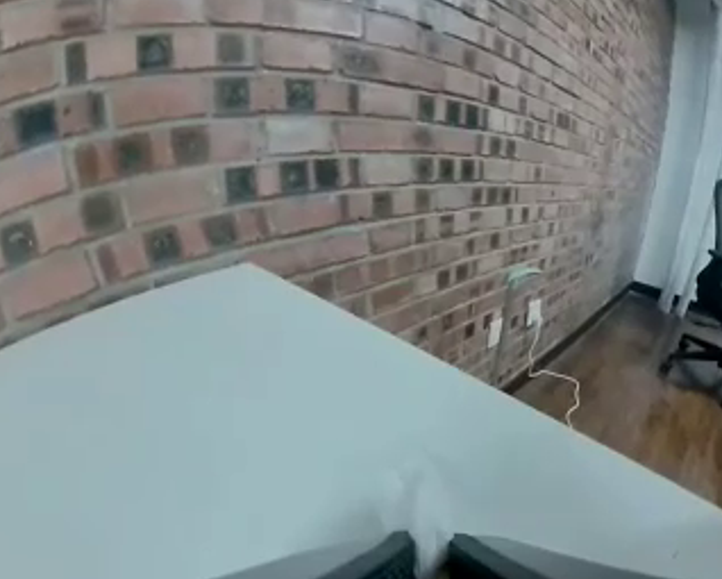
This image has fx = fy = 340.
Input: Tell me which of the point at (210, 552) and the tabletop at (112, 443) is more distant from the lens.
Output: tabletop at (112, 443)
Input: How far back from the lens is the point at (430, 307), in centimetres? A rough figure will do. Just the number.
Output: 80
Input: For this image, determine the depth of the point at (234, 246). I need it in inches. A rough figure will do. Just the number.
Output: 20
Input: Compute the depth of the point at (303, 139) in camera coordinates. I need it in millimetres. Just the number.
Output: 517
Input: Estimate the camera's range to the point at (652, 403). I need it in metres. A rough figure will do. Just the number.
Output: 1.11
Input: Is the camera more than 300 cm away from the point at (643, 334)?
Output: nope
